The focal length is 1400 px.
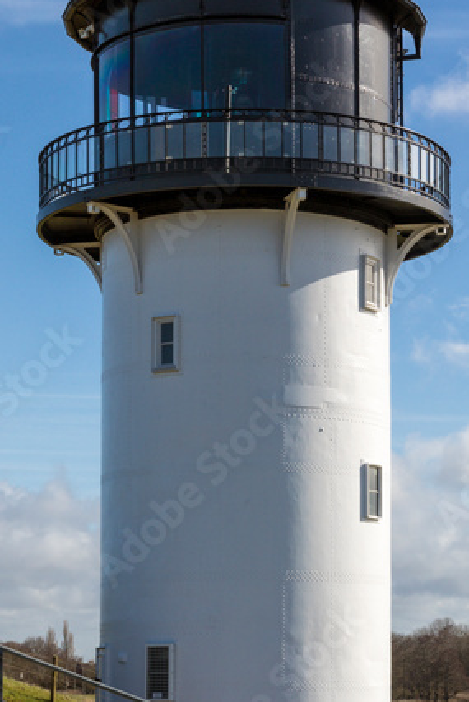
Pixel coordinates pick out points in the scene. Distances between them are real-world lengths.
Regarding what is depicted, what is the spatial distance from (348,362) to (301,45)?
5851 millimetres

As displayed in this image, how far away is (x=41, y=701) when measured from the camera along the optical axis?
3162cm

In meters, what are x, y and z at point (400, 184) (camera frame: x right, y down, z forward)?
(3.13, -3.11, 26.50)

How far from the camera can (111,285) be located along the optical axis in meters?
27.8

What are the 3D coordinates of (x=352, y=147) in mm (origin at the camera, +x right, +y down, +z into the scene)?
(2188, -3720, 26007)

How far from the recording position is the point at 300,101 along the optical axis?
26.0 meters

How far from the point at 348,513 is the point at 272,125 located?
7178 mm

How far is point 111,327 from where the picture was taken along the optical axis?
90.8ft

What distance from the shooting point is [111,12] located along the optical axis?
90.6ft

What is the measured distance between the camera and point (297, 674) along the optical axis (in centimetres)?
2466

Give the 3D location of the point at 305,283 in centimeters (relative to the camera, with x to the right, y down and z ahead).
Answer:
(132, -124, 2610)

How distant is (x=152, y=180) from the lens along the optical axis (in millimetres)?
25849

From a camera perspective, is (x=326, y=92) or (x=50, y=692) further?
(x=50, y=692)

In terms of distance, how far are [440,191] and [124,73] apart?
6433 mm

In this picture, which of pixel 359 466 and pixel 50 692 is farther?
pixel 50 692

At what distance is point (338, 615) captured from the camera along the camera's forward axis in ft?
82.6

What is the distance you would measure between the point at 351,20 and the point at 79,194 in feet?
19.9

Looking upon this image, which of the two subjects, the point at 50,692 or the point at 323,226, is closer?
the point at 323,226

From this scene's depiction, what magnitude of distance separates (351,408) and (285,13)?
729 centimetres

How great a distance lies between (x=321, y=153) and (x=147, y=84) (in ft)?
11.9

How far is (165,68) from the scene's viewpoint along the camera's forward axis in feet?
87.5
